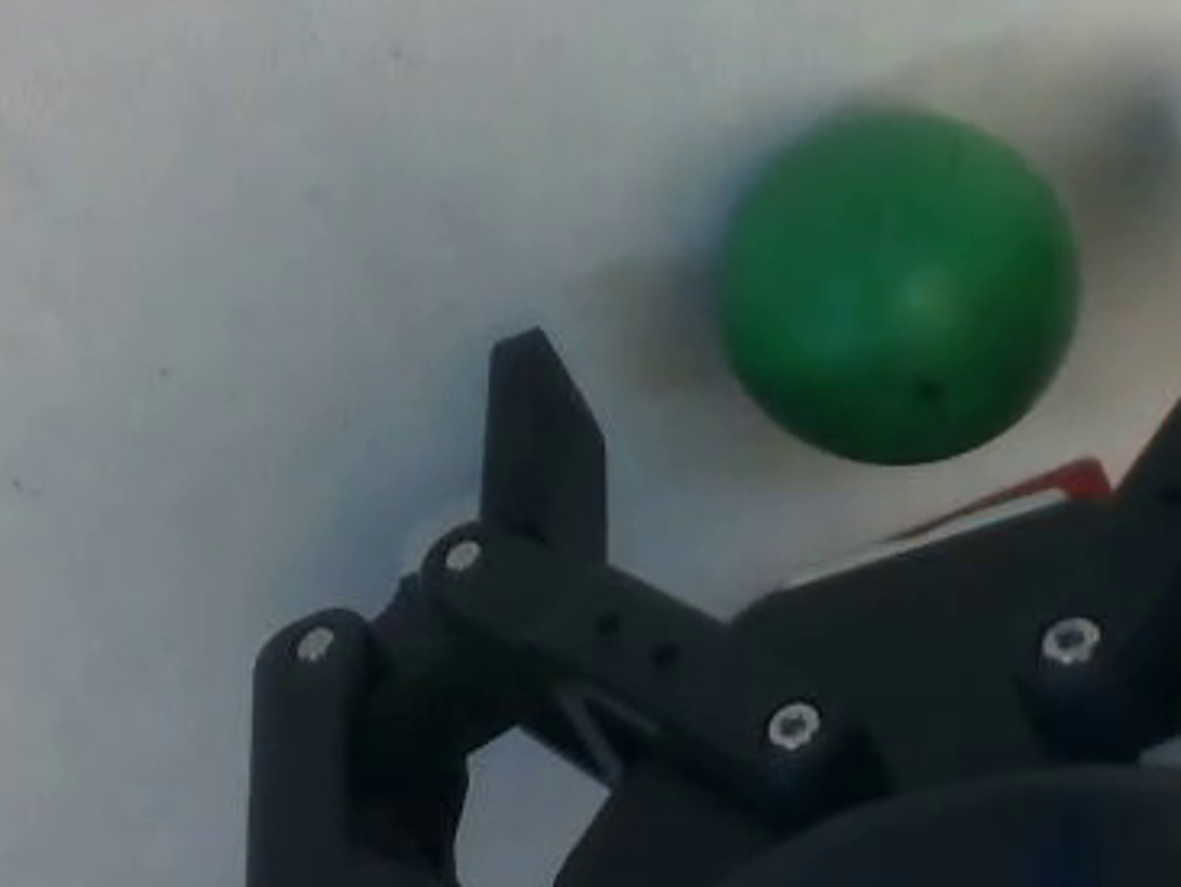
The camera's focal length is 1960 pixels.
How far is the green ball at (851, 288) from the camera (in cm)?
23.4
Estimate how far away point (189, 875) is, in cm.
33.1
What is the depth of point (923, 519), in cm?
29.3
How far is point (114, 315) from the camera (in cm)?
26.4
